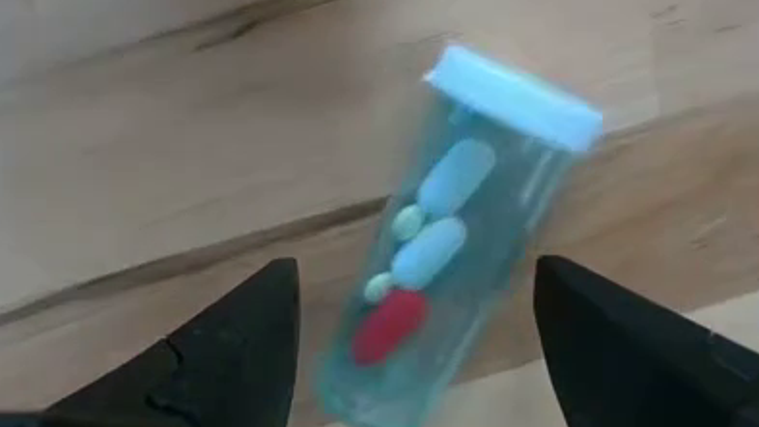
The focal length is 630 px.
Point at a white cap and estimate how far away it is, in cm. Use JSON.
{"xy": [534, 107], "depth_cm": 11.1}
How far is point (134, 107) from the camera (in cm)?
10.3
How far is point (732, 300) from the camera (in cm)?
13.3
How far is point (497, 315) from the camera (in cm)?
12.5
